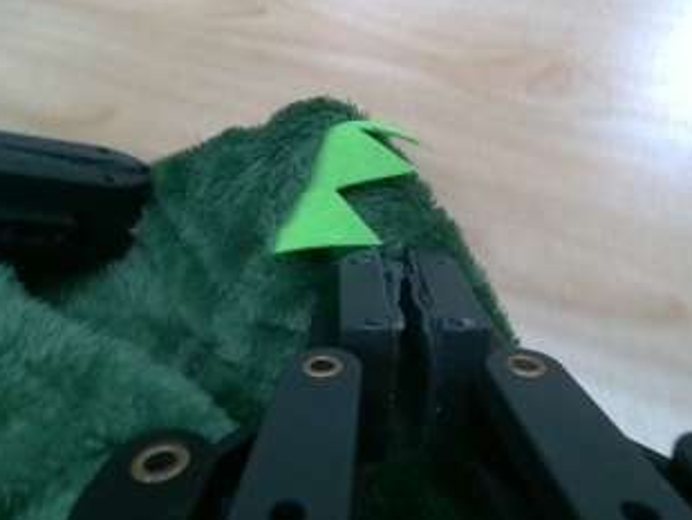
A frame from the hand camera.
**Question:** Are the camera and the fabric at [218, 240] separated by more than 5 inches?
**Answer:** no

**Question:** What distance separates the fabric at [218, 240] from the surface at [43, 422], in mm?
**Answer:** 43 millimeters

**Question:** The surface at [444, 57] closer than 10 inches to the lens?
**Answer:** yes

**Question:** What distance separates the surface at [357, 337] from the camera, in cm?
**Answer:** 7.0 centimeters

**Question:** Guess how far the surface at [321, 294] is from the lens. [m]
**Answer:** 0.087 meters

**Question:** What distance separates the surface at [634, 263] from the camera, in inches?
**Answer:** 4.3 inches

